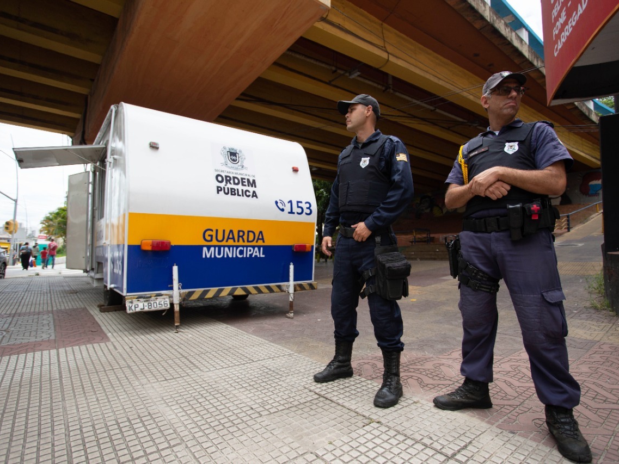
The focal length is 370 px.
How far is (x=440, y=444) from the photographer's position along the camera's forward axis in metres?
1.92

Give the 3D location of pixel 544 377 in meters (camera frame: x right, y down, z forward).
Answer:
(1.25, 0.77, 1.92)

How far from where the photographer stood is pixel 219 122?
11711 mm

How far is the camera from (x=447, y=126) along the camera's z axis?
44.2ft

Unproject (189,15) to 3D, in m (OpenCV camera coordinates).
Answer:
(-1.85, -3.35, 5.68)

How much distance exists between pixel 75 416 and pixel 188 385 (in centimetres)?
73

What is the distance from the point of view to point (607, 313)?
4.62 meters

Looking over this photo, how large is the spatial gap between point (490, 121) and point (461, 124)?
12.2 m

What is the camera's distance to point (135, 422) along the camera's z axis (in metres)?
2.24

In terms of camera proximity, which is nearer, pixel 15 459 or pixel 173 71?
pixel 15 459

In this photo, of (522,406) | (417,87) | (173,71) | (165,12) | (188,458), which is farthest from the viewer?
(417,87)

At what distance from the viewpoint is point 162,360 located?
11.4ft

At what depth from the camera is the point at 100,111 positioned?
27.6 feet

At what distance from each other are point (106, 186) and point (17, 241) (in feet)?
201

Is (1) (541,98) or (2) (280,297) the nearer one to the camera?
(2) (280,297)

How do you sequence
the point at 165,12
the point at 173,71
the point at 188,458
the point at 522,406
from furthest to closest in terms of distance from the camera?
1. the point at 173,71
2. the point at 165,12
3. the point at 522,406
4. the point at 188,458

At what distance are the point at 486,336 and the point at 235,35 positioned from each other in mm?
6141

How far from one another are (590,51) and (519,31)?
8.80m

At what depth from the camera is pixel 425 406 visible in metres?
2.35

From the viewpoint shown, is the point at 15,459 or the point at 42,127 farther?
the point at 42,127

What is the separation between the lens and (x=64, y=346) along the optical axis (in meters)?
3.97

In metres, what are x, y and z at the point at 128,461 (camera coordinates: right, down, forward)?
(-0.91, 1.15, 1.85)

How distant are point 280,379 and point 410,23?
852 cm
